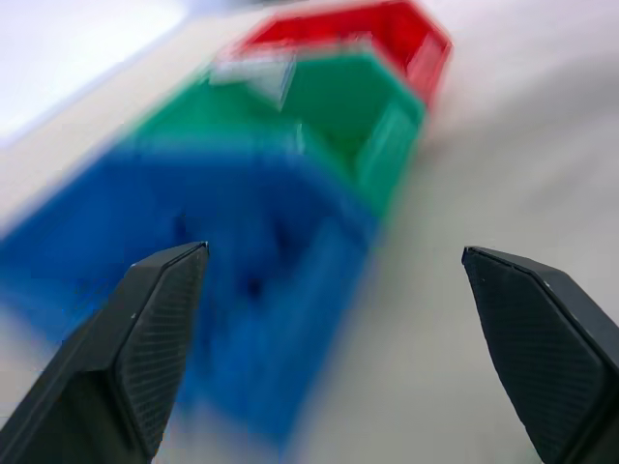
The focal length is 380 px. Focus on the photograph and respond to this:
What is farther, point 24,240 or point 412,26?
point 412,26

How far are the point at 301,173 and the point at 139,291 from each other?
11.5 centimetres

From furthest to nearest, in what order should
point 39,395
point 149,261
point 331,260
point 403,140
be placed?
point 403,140 → point 331,260 → point 149,261 → point 39,395

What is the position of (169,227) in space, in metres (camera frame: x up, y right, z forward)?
(0.004, -0.089, 0.242)

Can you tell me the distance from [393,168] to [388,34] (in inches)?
7.66

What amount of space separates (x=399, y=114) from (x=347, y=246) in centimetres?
12.3

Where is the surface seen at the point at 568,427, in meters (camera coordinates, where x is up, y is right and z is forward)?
(-0.033, 0.043, 0.063)

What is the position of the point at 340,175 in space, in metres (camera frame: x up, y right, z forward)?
(0.027, 0.015, 0.180)

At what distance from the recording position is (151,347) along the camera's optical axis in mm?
66

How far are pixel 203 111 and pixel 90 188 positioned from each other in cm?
10.1

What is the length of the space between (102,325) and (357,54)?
24.3 centimetres

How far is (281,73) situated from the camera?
0.943ft

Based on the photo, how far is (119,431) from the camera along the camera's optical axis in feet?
0.201

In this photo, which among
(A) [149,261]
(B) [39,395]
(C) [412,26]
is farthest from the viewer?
(C) [412,26]

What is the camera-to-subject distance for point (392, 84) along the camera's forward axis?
0.829 ft

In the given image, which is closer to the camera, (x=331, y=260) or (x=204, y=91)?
(x=331, y=260)

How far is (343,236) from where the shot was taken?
17.6 cm

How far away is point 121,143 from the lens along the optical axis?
228mm

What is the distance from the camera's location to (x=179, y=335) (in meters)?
0.079

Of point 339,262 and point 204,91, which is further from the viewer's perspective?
point 204,91

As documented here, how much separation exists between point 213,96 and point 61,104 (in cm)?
44.9

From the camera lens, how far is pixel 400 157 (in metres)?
0.232

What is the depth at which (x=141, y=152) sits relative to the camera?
0.221m
